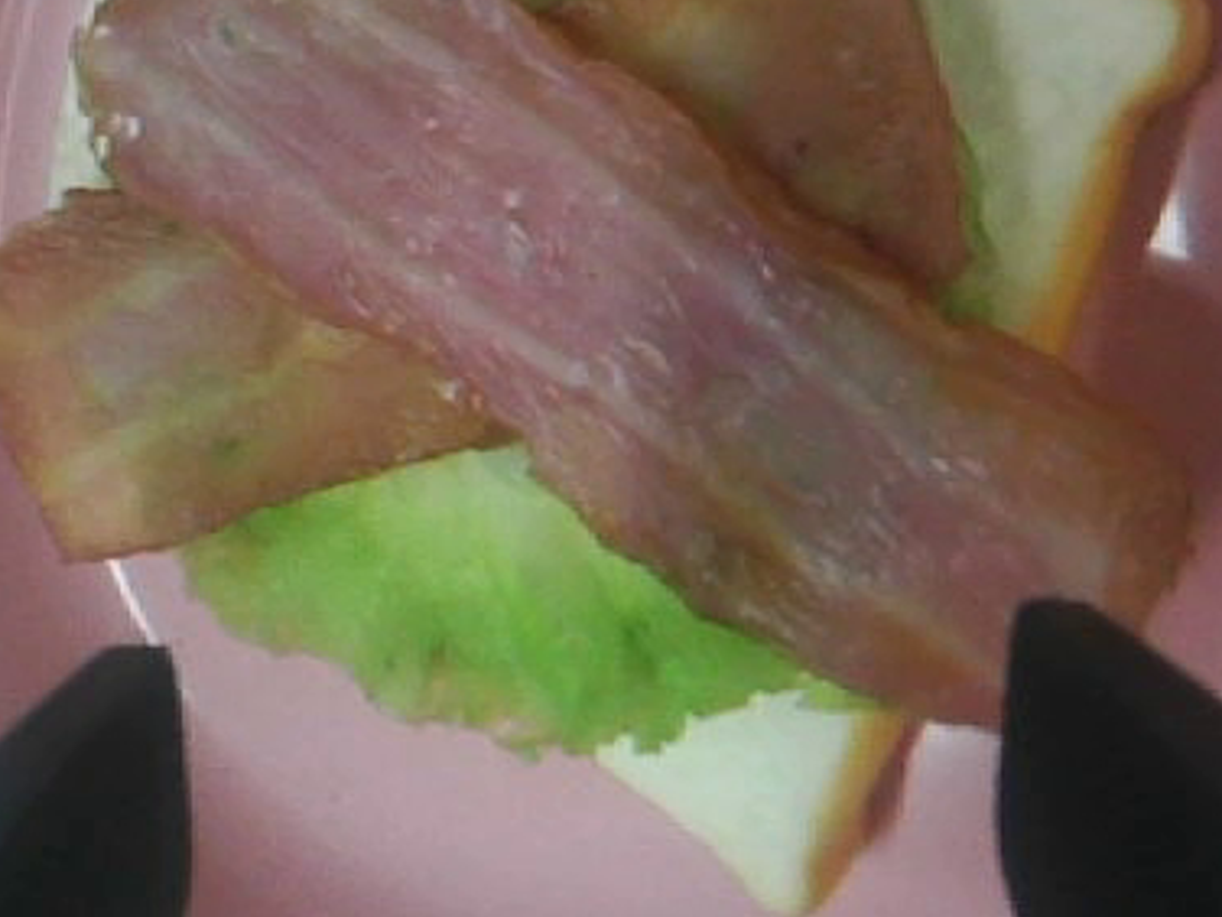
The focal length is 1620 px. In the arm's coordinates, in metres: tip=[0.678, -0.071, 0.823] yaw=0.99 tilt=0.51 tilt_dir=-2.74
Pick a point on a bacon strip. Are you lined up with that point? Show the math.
Bacon strip: pixel (856, 473)
Spot straight below the gripper: (749, 595)
Gap right in the picture ~ 0.011 m
Gap up in the picture ~ 0.014 m
Picture right, in the arm's axes = (cos(yaw), sin(yaw)) = (cos(0.99), sin(0.99)) = (0.549, 0.836)
Picture up, in the arm's axes = (-sin(yaw), cos(yaw)) = (-0.836, 0.549)
Move = gap right * picture right + gap up * picture up = 0.011 * (0.549, 0.836) + 0.014 * (-0.836, 0.549) = (-0.006, 0.017) m
Goal = tip + move = (0.678, -0.071) + (-0.006, 0.017) = (0.672, -0.054) m
Length of the move = sqrt((-0.006)**2 + 0.017**2) = 0.018 m
Lined up (within 0.02 m)? 0.018 < 0.02, so yes
